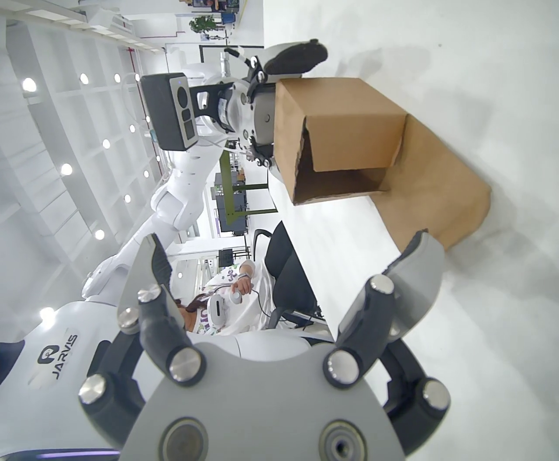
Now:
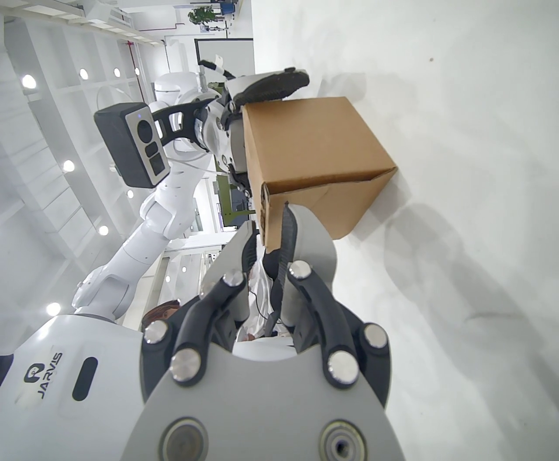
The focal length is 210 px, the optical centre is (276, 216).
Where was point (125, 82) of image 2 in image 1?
[125, 87]
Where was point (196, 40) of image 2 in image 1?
[200, 46]
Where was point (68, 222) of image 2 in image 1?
[64, 225]
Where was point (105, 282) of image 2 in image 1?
[115, 271]
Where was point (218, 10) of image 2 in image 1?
[219, 19]
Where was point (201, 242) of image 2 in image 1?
[198, 247]
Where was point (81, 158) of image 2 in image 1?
[79, 162]
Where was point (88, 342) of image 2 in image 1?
[103, 325]
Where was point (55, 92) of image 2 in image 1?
[55, 96]
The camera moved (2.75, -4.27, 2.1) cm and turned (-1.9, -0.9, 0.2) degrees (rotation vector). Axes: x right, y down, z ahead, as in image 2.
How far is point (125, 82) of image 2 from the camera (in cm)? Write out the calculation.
Same point in image 1: (125, 87)
Lens distortion: too large to triangulate
Estimated depth ≈ 519.1 cm
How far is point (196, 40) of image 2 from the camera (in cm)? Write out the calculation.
Same point in image 1: (200, 46)
Lens distortion: too large to triangulate
Estimated depth ≈ 127.3 cm
